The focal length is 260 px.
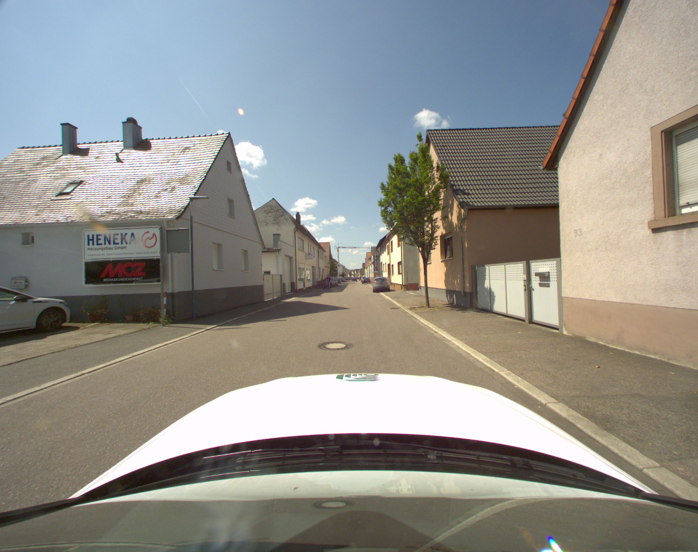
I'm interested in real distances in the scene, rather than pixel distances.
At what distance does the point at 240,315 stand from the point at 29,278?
8063 millimetres

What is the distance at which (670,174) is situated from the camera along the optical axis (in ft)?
13.4

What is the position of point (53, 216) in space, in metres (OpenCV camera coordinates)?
(-12.25, -2.34, 10.65)

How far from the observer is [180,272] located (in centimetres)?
1015

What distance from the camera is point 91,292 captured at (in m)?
10.1

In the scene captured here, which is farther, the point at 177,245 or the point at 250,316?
the point at 250,316

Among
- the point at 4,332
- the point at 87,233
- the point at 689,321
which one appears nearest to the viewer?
the point at 689,321

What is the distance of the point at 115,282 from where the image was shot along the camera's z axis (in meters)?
9.98

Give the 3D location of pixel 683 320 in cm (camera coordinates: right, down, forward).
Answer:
(489, 67, 387)

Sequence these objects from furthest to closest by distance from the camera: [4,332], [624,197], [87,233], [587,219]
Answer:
[87,233] > [4,332] > [587,219] > [624,197]

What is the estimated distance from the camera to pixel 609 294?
497cm

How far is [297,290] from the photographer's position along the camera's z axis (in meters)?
28.7

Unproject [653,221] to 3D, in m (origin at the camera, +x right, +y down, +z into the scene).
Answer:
(4.74, -0.82, 4.14)

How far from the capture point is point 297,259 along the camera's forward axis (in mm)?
29160

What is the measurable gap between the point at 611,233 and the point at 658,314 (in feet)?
5.12

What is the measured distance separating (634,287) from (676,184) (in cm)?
167

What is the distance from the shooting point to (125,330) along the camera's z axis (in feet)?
27.8

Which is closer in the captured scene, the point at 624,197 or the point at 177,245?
the point at 624,197

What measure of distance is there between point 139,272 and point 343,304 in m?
9.07

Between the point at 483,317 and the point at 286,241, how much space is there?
905 inches

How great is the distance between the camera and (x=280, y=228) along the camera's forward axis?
2788 cm

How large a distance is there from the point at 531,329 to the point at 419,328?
276cm
